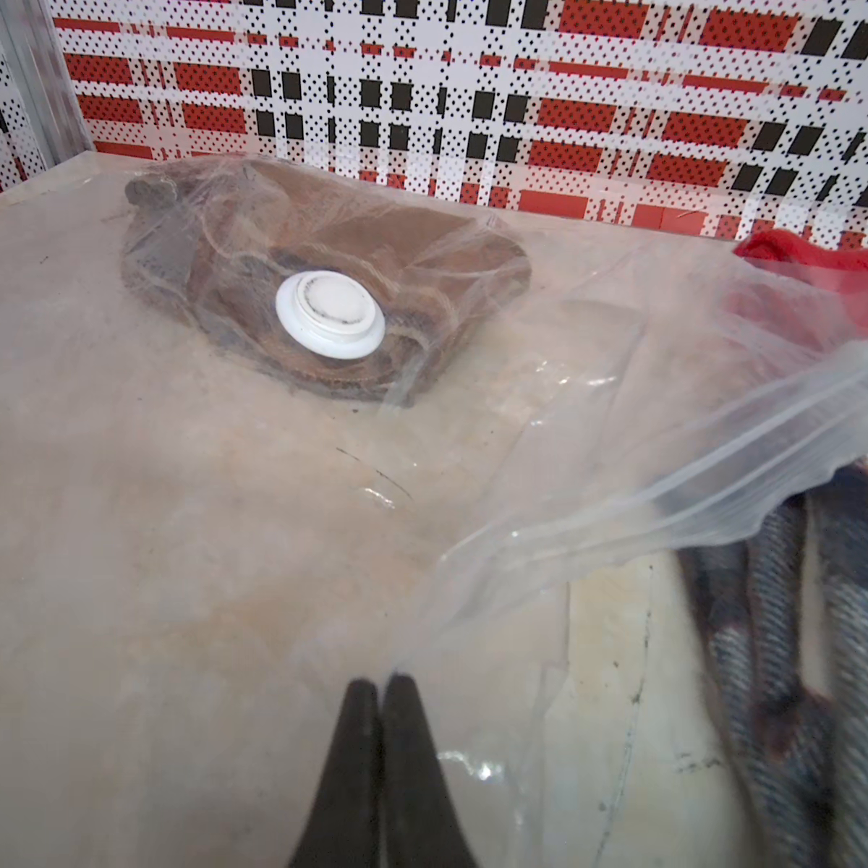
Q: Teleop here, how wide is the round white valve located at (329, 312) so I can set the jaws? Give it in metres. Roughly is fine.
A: Approximately 0.06 metres
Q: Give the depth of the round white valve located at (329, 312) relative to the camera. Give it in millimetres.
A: Approximately 242 millimetres
